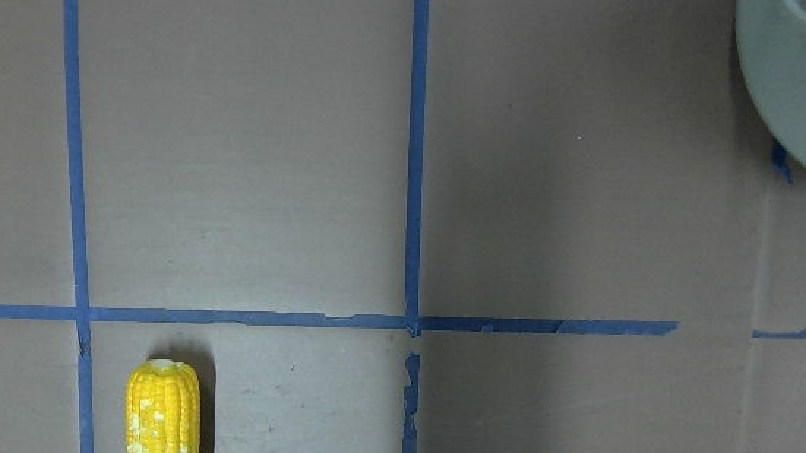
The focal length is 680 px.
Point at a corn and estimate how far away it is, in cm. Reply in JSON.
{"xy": [164, 399], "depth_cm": 45.1}
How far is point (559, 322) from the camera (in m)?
0.479
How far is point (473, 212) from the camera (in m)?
0.471
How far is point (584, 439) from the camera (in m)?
0.490
